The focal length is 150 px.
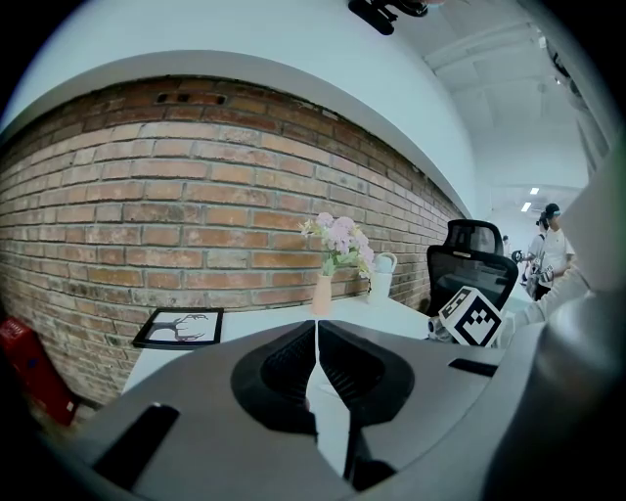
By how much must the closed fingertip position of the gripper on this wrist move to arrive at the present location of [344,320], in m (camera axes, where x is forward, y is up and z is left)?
(0.304, -0.165, -0.085)

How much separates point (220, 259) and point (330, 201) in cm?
38.2

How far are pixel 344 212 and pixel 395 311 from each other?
408mm

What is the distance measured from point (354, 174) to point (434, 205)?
83.3 centimetres

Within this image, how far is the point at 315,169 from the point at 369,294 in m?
0.482

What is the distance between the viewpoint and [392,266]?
1.663ft

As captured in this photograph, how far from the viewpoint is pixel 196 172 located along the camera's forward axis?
296 millimetres

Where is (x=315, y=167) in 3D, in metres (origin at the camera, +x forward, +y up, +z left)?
(0.445, 0.262, -0.005)

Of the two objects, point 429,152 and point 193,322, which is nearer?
point 193,322

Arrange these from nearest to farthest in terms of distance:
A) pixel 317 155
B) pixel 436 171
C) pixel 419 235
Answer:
pixel 317 155 < pixel 436 171 < pixel 419 235

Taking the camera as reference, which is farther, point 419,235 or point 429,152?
point 419,235

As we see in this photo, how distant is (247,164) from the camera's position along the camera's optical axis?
1.163ft

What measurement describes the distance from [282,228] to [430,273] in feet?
2.984

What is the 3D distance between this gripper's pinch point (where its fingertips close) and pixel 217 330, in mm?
317

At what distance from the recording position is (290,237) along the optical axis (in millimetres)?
439

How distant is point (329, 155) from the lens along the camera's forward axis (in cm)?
45.9

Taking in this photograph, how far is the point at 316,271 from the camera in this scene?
0.496m

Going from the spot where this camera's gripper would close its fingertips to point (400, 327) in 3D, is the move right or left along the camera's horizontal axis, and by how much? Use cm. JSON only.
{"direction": "right", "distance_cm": 25.6}

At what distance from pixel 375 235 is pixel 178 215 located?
0.687 metres

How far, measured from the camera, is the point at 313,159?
43.8 cm

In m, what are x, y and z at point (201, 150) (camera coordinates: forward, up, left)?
(0.290, 0.259, 0.297)

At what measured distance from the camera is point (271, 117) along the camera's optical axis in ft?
1.163

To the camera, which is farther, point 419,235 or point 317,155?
point 419,235

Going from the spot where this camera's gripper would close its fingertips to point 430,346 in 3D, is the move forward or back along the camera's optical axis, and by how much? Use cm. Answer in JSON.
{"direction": "back", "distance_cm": 5.7}

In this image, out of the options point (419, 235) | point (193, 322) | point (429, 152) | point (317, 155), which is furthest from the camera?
point (419, 235)

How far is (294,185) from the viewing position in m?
0.424

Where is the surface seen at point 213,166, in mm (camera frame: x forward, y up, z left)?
(315, 214, 263)
